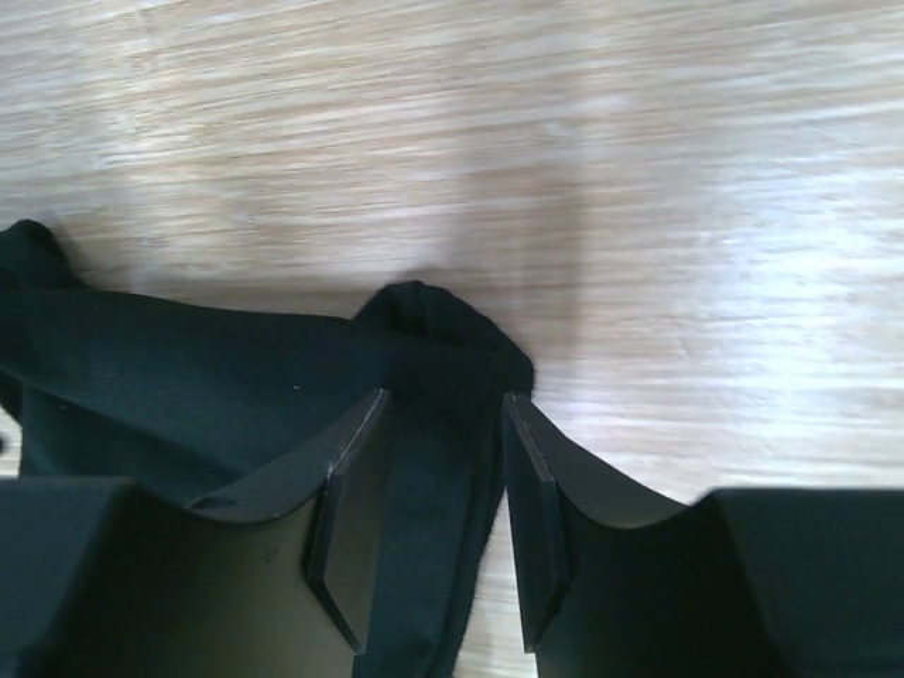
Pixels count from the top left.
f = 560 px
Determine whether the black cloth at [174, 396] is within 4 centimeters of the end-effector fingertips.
nope

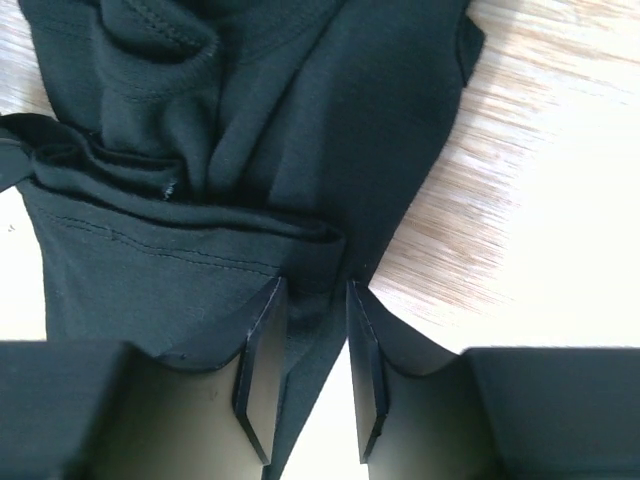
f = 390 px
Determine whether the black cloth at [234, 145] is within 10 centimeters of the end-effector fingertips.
yep

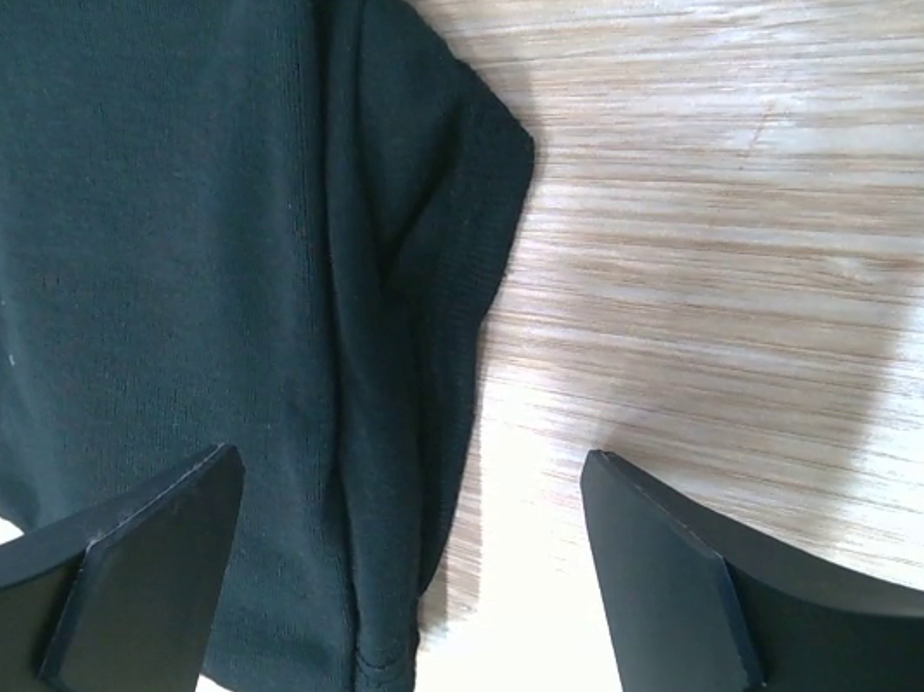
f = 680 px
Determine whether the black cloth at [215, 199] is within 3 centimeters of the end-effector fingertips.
nope

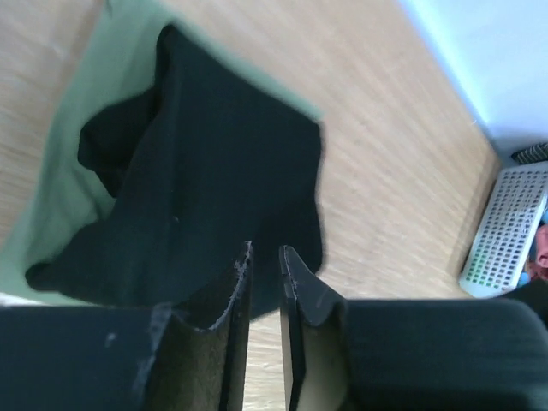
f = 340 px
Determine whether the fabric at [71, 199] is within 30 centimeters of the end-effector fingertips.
yep

